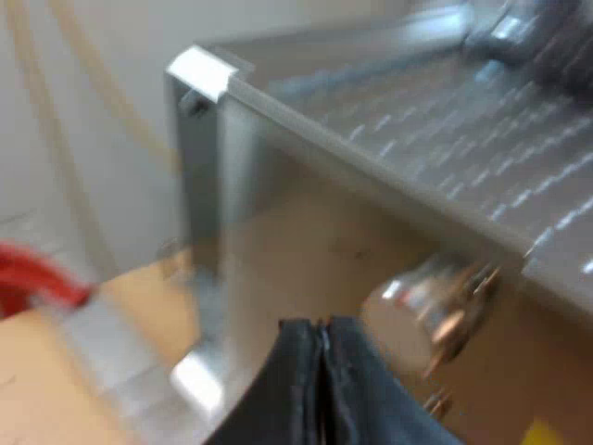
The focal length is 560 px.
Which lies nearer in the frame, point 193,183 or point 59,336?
point 193,183

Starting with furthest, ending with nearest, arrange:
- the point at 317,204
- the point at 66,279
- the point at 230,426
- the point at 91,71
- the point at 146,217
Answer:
the point at 146,217
the point at 91,71
the point at 66,279
the point at 317,204
the point at 230,426

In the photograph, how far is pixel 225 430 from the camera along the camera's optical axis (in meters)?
0.069

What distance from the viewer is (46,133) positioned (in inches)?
34.79

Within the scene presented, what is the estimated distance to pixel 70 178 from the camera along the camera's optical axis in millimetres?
938

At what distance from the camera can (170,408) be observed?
43.4cm

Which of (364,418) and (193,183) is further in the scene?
(193,183)

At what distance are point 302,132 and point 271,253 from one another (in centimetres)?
7.4

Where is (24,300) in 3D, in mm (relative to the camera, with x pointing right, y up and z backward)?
(-260, -60, -527)

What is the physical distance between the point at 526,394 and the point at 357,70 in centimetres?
18.3

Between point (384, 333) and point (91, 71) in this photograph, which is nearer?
point (384, 333)

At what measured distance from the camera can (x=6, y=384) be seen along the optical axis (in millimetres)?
496

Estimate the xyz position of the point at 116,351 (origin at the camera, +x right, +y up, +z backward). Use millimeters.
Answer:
(-158, -97, -474)

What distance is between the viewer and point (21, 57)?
808mm

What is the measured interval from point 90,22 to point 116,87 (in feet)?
0.348

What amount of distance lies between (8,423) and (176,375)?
0.145m

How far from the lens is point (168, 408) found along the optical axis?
434mm

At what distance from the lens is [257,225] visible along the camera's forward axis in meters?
0.281

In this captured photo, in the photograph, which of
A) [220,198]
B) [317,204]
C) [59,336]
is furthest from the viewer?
[59,336]

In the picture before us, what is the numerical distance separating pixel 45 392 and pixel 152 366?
10.7 cm

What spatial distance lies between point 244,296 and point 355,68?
0.140 m

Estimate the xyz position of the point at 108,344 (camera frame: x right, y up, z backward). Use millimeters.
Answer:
(-166, -92, -479)

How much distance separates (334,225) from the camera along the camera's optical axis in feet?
0.796
